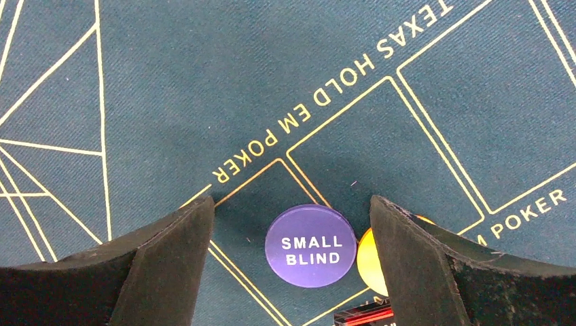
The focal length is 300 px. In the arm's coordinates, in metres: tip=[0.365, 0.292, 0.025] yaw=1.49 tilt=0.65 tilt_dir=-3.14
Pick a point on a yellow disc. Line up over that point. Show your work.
Yellow disc: at (365, 261)
Where the gripper would land: (289, 218)
Gap right in the image ≈ 0.039 m
Gap up in the image ≈ -0.023 m
Image right, in the arm's axes = (cos(yaw), sin(yaw)) = (cos(1.49), sin(1.49)) = (0.081, 0.997)
Image up, in the arm's axes = (-sin(yaw), cos(yaw)) = (-0.997, 0.081)
Move = gap right * image right + gap up * image up = 0.039 * (0.081, 0.997) + (-0.023) * (-0.997, 0.081) = (0.026, 0.037) m
Target = tip + move = (0.365, 0.292) + (0.026, 0.037) = (0.391, 0.329) m
Distance to move = sqrt(0.026^2 + 0.037^2) = 0.045 m
Lined up before the move (within 0.02 m)? 0.045 >= 0.02, so no
